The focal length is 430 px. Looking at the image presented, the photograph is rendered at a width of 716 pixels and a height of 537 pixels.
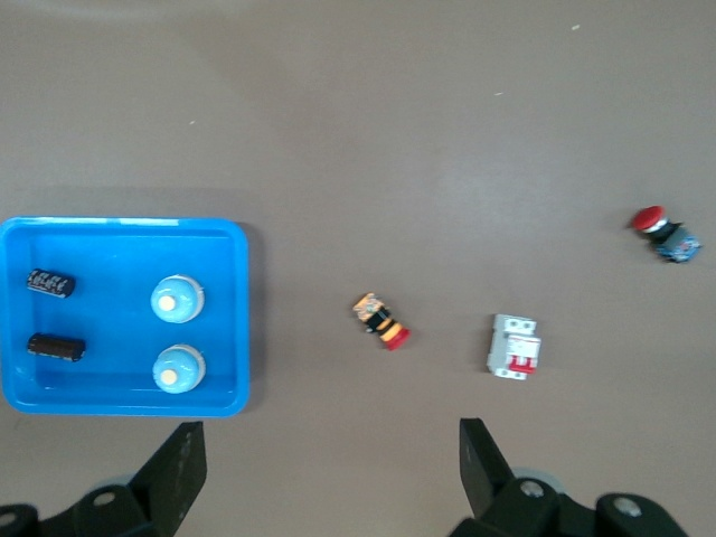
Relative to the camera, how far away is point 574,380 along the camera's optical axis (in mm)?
591

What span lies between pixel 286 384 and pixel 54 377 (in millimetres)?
329

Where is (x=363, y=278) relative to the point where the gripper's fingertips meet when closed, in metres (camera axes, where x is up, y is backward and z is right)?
(0.049, -0.421, 0.014)

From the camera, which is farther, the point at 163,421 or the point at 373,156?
the point at 163,421

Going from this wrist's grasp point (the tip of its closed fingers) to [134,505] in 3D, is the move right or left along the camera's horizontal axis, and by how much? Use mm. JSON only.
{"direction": "left", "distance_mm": 43}

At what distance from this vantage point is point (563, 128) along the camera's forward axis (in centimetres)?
56.4

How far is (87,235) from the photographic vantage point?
1.916 ft

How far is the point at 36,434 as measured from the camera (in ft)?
2.020

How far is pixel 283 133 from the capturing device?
0.571 m

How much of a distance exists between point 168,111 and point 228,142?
0.091m

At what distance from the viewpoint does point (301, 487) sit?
612mm

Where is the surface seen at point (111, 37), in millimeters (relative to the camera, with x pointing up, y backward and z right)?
(307, -565, -329)

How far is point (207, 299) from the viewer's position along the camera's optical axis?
58.9 centimetres

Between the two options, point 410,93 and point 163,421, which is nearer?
point 410,93

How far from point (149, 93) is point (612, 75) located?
23.94 inches

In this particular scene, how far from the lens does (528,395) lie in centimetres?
59.4

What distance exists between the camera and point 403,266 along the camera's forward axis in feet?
1.911

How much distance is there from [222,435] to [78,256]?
0.316m

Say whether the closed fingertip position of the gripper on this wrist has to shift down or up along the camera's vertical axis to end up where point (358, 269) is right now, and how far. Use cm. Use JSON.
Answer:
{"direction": "up", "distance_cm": 6.1}

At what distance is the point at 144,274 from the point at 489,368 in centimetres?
48.5

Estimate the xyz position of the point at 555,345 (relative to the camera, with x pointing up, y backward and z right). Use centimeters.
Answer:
(-10.2, -58.8, 26.6)

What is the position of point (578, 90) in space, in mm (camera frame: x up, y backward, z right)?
(235, -560, 285)

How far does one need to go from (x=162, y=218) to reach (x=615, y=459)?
0.694 m

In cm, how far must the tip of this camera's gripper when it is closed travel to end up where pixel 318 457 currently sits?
49.1
